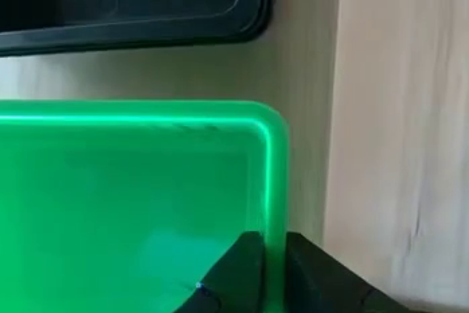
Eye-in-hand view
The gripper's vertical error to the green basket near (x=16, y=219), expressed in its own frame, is 23 mm down.
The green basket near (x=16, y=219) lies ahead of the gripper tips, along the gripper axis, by 68 mm.
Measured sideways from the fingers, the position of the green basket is 104 mm to the left.
